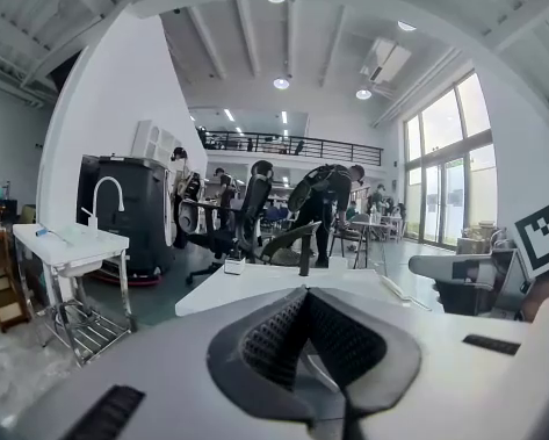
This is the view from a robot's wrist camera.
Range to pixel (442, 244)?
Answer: 3259 mm
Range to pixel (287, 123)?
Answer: 6198 mm
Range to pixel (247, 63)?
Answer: 5069 mm
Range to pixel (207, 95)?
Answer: 5942 mm
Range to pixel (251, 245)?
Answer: 1453 mm
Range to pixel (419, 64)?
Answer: 2702 mm
